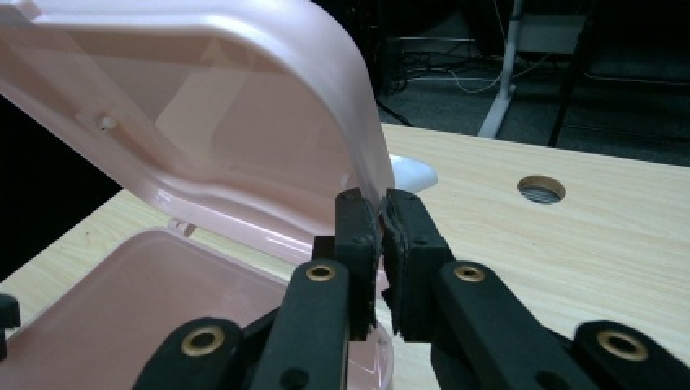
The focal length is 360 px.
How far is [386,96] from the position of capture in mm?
1867

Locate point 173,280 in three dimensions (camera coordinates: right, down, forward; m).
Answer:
(-0.142, 0.072, 0.293)

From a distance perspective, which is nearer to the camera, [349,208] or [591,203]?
[349,208]

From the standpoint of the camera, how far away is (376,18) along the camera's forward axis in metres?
1.756

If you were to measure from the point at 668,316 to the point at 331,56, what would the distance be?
1.180 ft

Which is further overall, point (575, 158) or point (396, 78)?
point (396, 78)

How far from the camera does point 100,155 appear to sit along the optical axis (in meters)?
0.219

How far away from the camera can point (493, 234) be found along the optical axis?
0.371m

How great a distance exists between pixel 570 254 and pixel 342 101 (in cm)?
34.6

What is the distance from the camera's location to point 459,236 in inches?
14.80

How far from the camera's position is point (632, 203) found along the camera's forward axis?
1.219 ft

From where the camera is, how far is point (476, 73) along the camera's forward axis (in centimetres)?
188.6

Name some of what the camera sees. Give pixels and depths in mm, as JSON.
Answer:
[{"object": "lid", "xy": [204, 104], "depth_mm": 179}]

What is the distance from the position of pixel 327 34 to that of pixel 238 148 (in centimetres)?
12.5

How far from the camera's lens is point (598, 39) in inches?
39.94

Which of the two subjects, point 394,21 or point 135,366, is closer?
point 135,366

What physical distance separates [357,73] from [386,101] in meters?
1.811

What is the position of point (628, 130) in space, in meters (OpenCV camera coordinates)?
(1.113, -0.250, 1.372)
